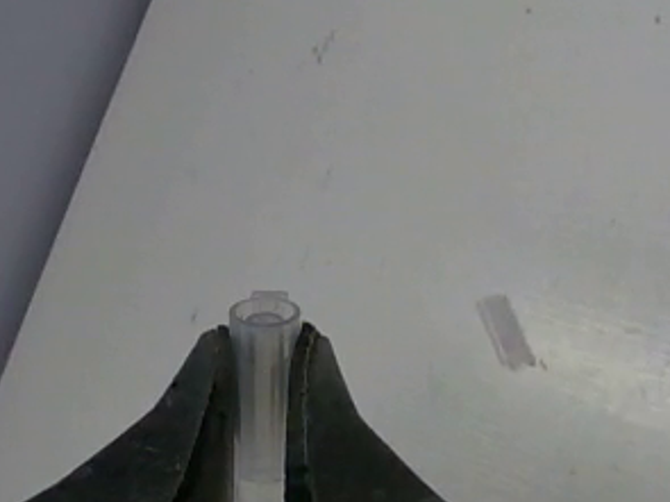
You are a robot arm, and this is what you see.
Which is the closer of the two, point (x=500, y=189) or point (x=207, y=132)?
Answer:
point (x=500, y=189)
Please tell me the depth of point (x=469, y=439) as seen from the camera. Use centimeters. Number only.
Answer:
48
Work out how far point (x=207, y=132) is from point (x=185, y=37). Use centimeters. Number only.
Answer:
11
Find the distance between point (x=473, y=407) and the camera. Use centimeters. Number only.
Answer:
48
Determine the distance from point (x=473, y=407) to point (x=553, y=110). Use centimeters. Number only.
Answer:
17
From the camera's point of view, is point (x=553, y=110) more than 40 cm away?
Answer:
yes
